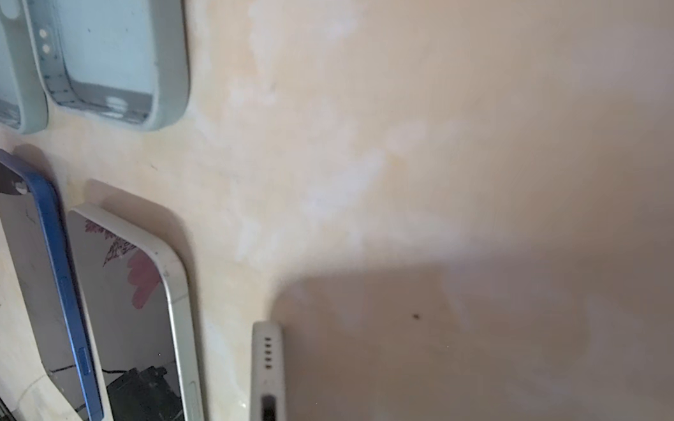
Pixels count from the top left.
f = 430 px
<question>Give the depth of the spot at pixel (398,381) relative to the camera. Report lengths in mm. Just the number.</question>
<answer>95</answer>
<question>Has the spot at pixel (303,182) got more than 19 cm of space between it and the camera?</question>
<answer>no</answer>
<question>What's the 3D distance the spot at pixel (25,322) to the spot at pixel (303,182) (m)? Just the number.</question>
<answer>0.303</answer>
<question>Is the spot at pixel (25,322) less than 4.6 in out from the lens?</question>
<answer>no</answer>
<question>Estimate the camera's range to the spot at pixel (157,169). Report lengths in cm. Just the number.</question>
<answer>12.9</answer>
